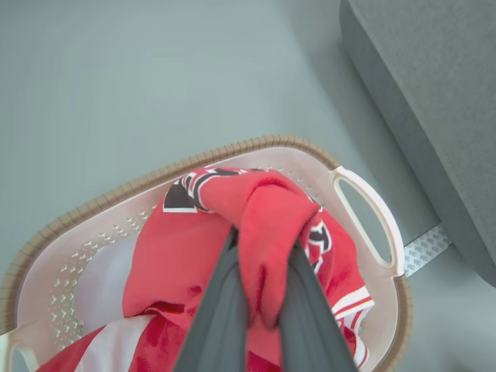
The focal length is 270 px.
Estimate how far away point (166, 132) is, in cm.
39.2
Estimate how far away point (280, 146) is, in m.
0.269
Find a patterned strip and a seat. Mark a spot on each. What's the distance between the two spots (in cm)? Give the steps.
Patterned strip: pixel (426, 248), depth ≈ 45.1 cm
Seat: pixel (482, 114), depth ≈ 28.8 cm
Offset across the image ≈ 19.1 cm
Depth offset = 45.1 - 28.8 = 16.3 cm
Total distance = sqrt(offset across the image^2 + depth offset^2) = sqrt(19.1^2 + 16.3^2) = 25.1 cm
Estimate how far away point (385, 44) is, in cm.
35.6
